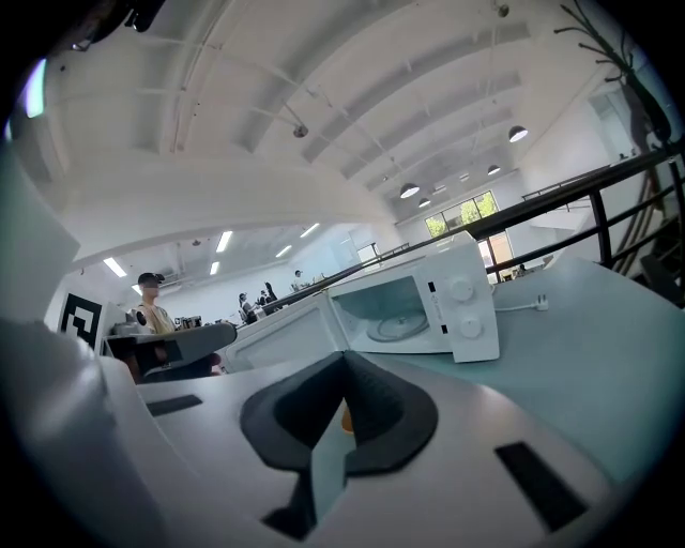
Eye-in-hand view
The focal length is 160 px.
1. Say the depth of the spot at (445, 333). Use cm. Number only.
31.5
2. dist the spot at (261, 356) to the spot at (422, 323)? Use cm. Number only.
45.5
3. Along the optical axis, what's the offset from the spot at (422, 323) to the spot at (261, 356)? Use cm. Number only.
-9.3
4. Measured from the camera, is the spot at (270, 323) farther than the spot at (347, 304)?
nope
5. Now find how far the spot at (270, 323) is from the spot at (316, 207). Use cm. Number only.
330.9
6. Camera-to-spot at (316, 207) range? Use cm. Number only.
329.4
